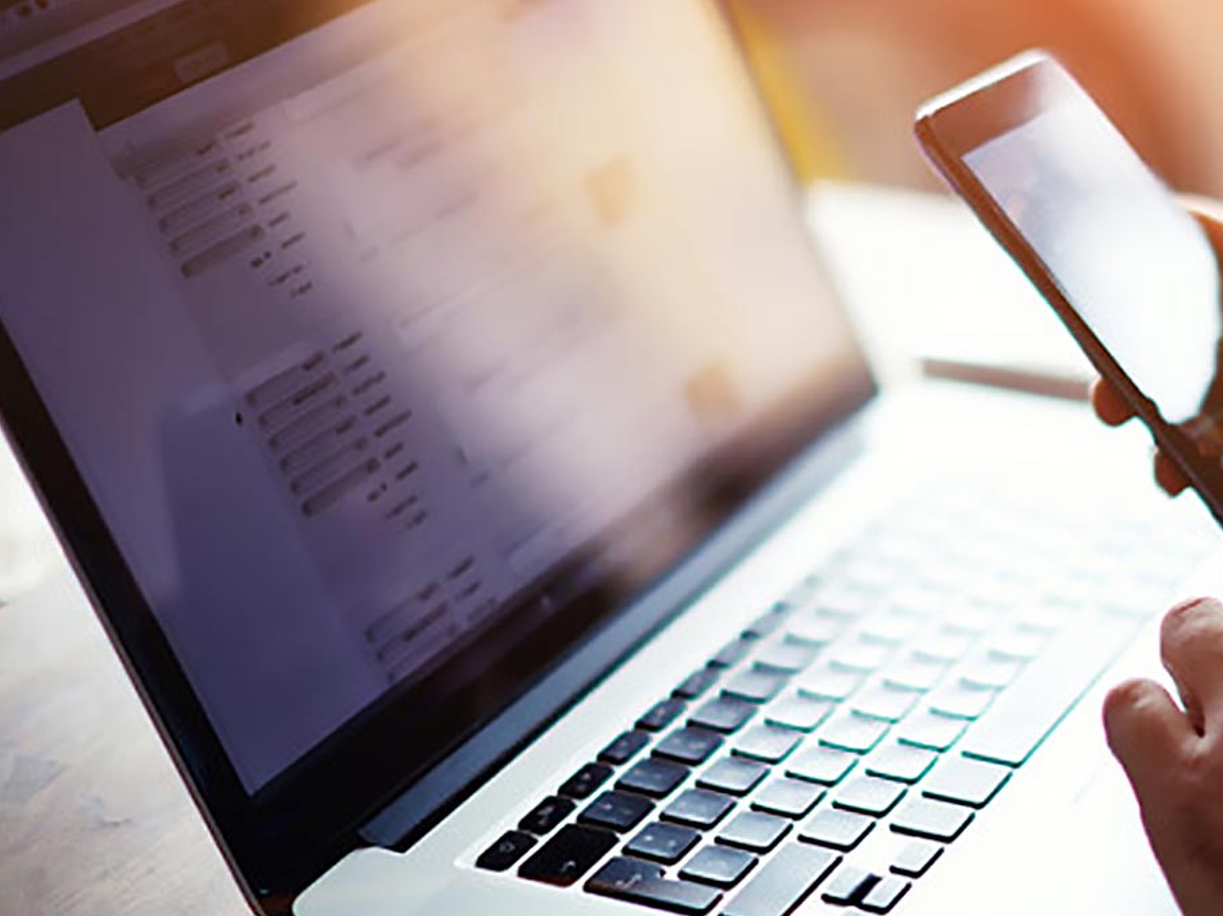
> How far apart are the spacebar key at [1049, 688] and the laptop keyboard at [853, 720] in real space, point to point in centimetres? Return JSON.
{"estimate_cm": 5.8}
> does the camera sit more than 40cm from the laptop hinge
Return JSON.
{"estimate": true}
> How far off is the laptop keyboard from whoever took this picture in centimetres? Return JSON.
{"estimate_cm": 80.1}
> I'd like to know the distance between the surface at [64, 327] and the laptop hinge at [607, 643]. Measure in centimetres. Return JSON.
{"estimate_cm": 19.7}
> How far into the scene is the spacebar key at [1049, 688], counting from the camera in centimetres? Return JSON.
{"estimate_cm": 81.4}
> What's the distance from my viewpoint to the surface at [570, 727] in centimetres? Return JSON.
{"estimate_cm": 81.1}
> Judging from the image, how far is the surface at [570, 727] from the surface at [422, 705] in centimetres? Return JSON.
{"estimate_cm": 4.3}
